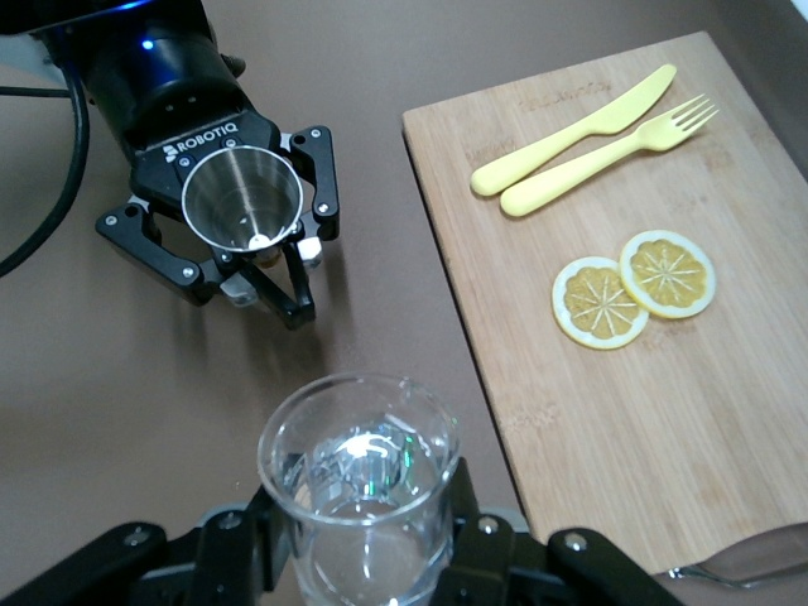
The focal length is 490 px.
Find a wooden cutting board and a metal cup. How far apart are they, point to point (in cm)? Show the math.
Wooden cutting board: pixel (663, 442), depth ≈ 26.8 cm
Metal cup: pixel (243, 195), depth ≈ 21.4 cm
Gap across the image ≈ 24.7 cm
Depth gap = 26.8 - 21.4 = 5.4 cm
Straight-line distance = sqrt(gap across the image^2 + depth gap^2) = sqrt(24.7^2 + 5.4^2) = 25.3 cm
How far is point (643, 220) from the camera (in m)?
0.312
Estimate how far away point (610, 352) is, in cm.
28.7
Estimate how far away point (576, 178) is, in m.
0.318
